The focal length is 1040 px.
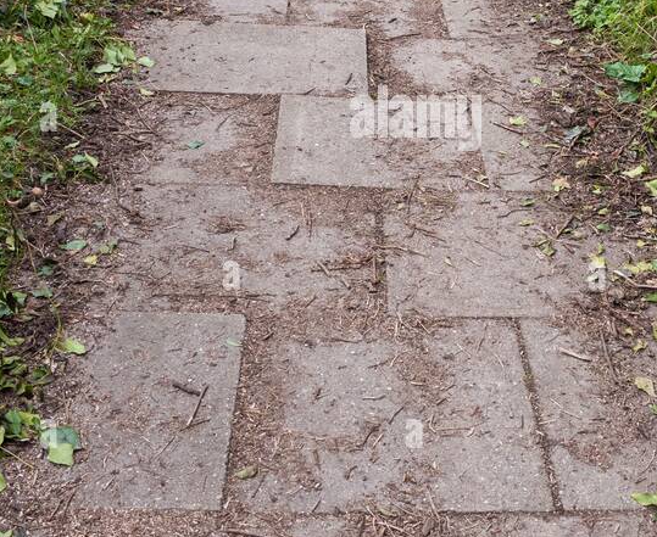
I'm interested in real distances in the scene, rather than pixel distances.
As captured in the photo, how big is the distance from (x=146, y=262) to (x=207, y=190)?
53cm

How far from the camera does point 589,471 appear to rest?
301cm

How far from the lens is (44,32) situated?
511cm

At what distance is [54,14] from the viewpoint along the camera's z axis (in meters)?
5.24

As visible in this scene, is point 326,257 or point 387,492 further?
point 326,257

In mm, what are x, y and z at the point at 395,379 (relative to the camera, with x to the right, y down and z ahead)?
(216, 346, 3325)

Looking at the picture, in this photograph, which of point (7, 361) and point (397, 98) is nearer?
point (7, 361)

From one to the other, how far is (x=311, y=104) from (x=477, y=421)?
2.15m

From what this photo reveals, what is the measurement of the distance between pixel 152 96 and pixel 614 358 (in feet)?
8.37

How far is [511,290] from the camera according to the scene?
3.71m

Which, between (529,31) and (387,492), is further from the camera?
(529,31)

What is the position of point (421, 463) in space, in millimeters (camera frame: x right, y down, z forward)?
(270, 554, 3034)

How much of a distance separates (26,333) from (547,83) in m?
2.79

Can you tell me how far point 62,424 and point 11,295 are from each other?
60 centimetres

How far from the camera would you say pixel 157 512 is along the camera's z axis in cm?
290

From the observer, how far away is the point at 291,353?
3439 millimetres

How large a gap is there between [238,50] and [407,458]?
2.91m

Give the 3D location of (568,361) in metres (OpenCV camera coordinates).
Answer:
(0.79, 0.30, 3.40)

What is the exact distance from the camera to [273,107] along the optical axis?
4823mm

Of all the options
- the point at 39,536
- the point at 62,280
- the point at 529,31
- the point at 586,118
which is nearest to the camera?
the point at 39,536

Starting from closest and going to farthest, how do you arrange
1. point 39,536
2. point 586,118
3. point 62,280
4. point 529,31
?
point 39,536
point 62,280
point 586,118
point 529,31

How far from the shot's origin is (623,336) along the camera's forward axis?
138 inches

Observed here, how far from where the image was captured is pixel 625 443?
3.10m
